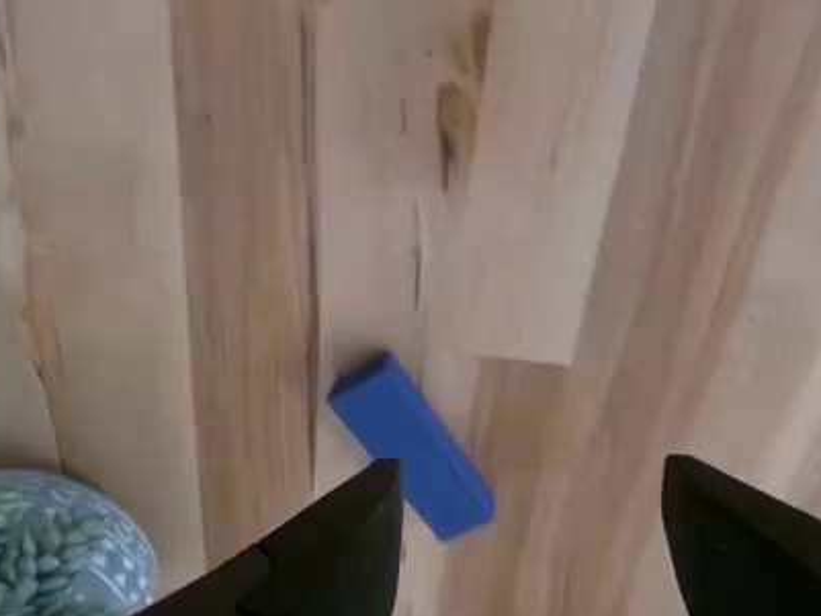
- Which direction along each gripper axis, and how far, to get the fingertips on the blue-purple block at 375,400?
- 1.8 inches left, 1.4 inches down, 4.6 inches forward
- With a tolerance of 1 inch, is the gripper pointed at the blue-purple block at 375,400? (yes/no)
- No
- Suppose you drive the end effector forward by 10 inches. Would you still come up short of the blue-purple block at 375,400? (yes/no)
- No
